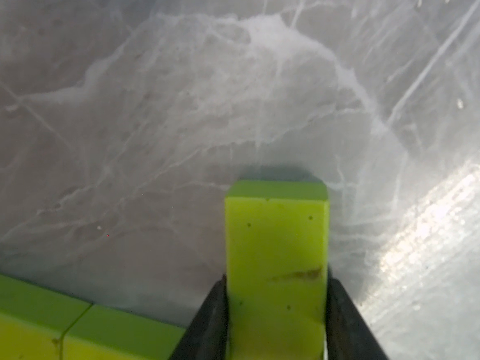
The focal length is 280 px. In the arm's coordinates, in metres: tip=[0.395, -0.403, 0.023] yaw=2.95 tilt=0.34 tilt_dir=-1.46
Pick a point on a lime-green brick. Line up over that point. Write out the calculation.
Lime-green brick: at (277, 230)
Going straight down, the gripper lands at: (278, 295)
Gap right in the picture ~ 0.002 m
Gap up in the picture ~ 0.028 m
Picture right, in the arm's axes = (cos(yaw), sin(yaw)) = (cos(2.95), sin(2.95)) = (-0.982, 0.190)
Picture up, in the arm's axes = (-sin(yaw), cos(yaw)) = (-0.190, -0.982)
Move = gap right * picture right + gap up * picture up = 0.002 * (-0.982, 0.190) + 0.028 * (-0.190, -0.982) = (-0.007, -0.027) m
New position = tip + move = (0.395, -0.403) + (-0.007, -0.027) = (0.388, -0.430) m
Length of the move = sqrt((-0.007)**2 + (-0.027)**2) = 0.028 m
Lined up before moving (within 0.02 m)? 0.028 >= 0.02, so no
